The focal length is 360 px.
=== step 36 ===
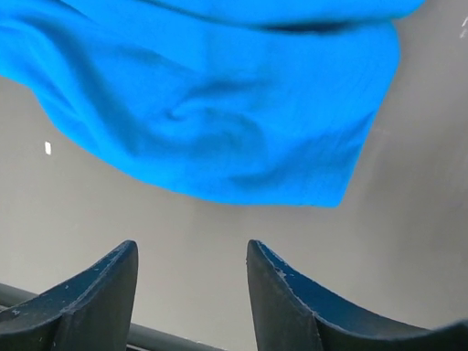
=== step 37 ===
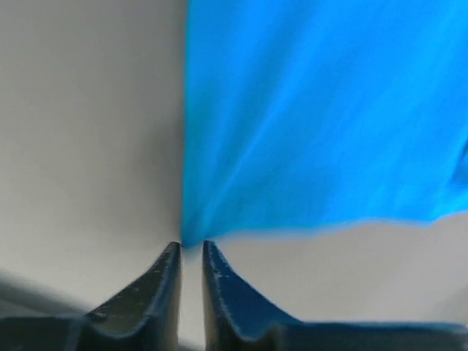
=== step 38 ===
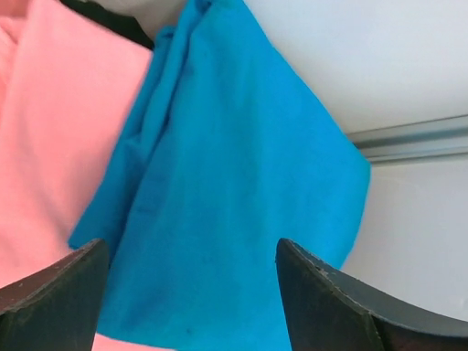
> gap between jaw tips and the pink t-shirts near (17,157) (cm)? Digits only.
9.3
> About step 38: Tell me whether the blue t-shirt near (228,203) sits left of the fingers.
no
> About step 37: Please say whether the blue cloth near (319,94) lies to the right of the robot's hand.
yes
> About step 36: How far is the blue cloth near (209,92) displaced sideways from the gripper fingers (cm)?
0.9 right
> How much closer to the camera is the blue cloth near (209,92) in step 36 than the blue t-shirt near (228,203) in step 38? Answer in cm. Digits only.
2.9
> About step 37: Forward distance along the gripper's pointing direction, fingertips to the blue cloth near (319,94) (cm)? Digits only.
3.0
